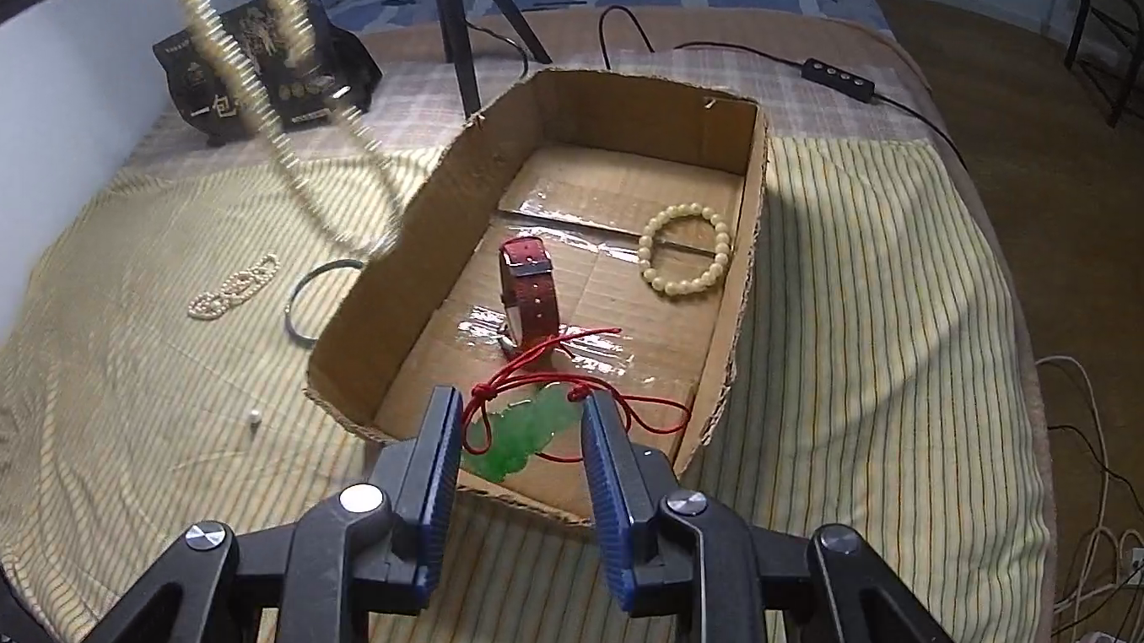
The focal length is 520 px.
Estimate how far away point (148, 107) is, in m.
0.633
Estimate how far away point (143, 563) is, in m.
0.233
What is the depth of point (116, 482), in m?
0.276
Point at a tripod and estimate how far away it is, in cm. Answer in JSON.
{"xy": [451, 0], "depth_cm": 40.1}
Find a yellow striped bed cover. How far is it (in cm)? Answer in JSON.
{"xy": [865, 370], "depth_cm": 22.7}
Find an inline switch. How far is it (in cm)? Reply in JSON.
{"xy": [844, 75], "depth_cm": 37.2}
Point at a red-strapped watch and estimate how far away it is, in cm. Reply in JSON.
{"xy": [531, 290], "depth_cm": 23.8}
